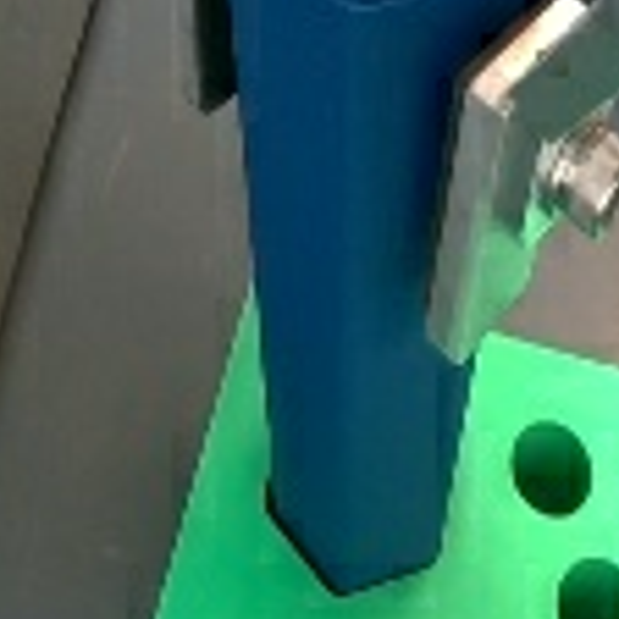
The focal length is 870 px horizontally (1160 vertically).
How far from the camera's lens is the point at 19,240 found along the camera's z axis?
0.326m

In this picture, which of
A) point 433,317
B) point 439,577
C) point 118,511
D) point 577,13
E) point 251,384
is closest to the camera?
point 577,13

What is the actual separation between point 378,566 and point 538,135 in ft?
0.386

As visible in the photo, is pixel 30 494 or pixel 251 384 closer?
pixel 251 384

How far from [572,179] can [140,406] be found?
211 mm

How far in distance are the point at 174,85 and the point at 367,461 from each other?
0.725 ft

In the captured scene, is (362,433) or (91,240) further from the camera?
(91,240)

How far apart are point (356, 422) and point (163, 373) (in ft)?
0.484

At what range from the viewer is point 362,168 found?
13.3 cm

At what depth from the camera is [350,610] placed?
0.219 meters

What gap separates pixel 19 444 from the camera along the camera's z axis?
0.972ft

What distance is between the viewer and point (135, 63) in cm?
37.7

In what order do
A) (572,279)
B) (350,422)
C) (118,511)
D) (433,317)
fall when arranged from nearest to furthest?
(433,317)
(350,422)
(118,511)
(572,279)

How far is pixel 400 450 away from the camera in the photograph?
7.34 inches

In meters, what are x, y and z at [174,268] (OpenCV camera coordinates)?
(-0.052, -0.012, 0.329)

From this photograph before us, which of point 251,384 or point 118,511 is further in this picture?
point 118,511

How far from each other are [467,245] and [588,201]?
0.061ft

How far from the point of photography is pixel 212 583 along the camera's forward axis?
0.222m

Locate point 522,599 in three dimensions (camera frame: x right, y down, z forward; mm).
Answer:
(54, 56, 220)

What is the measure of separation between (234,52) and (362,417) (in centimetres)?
5.9

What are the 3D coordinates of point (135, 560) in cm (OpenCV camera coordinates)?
(-5.7, 6.1, 27.8)

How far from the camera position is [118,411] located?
302 millimetres

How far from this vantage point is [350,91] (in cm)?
12.4
